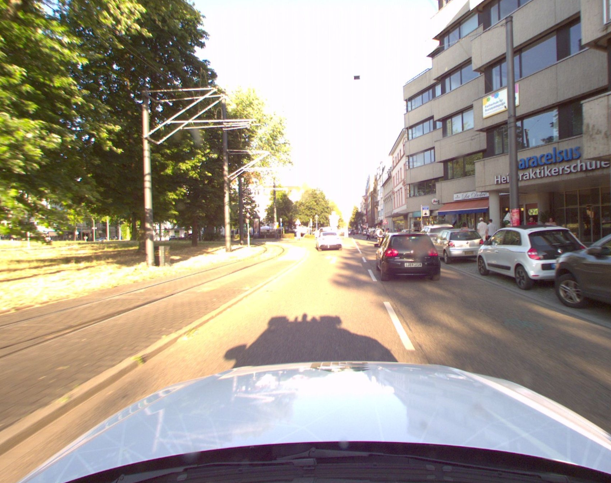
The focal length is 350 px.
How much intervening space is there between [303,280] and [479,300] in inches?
210

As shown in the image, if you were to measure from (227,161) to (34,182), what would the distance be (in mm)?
17745

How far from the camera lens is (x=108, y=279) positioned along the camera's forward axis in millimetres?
11395

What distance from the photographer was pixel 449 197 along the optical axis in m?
30.5

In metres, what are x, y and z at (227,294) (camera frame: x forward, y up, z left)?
(8.77, -1.25, 1.86)

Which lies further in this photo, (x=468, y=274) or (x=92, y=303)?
(x=468, y=274)

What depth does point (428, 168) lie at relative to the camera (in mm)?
43422

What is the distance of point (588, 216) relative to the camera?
23.9 m

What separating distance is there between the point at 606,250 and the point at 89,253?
2390 centimetres

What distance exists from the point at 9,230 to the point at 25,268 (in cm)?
635

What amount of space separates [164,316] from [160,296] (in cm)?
253

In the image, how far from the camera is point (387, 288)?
898 centimetres

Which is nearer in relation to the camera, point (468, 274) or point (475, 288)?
point (475, 288)

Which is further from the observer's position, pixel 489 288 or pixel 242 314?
pixel 489 288

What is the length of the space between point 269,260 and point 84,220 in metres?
8.51

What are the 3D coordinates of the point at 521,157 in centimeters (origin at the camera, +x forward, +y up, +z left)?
(1846, 465, -1216)

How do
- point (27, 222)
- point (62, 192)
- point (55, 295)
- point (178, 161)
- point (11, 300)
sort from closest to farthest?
point (11, 300) < point (55, 295) < point (27, 222) < point (62, 192) < point (178, 161)

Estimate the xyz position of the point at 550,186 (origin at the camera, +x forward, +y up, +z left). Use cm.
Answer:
(1979, 326, -1481)

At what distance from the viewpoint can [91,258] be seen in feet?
59.6

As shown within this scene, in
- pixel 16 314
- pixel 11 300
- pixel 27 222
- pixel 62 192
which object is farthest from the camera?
pixel 62 192

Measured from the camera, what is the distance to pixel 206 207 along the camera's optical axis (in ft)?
88.7

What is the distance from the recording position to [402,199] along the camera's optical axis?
5537 centimetres

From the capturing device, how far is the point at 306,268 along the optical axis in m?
14.5
